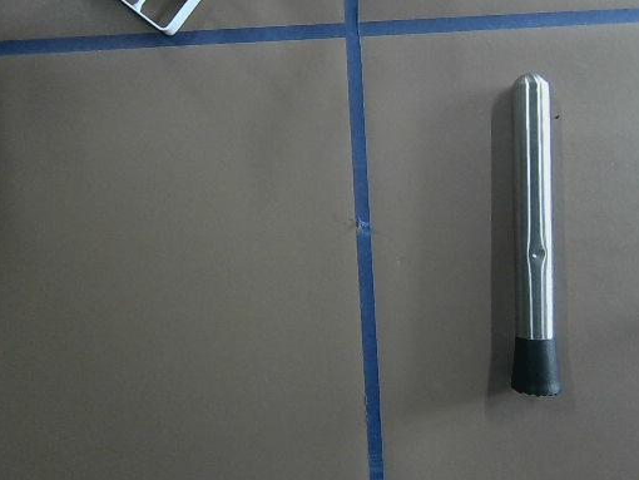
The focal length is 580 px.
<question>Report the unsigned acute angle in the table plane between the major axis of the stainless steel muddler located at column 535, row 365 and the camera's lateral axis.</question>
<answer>89 degrees</answer>
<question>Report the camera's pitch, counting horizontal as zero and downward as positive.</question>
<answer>84 degrees</answer>
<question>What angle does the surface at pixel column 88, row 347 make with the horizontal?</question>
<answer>0 degrees</answer>
